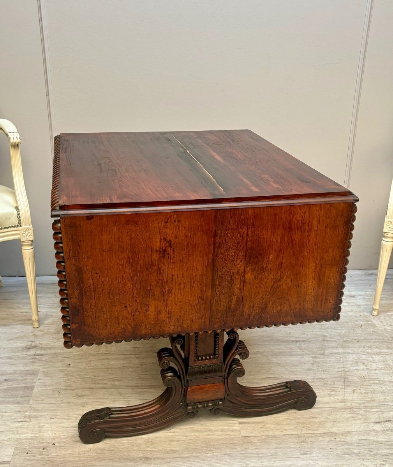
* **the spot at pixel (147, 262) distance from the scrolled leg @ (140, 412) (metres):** 0.55
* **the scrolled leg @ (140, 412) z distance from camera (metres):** 2.20
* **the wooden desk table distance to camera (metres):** 1.90
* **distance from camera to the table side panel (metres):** 1.91
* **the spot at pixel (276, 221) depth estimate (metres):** 1.91
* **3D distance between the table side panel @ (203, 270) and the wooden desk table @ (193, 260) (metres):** 0.04
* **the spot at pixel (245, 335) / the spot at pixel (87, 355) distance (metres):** 0.58
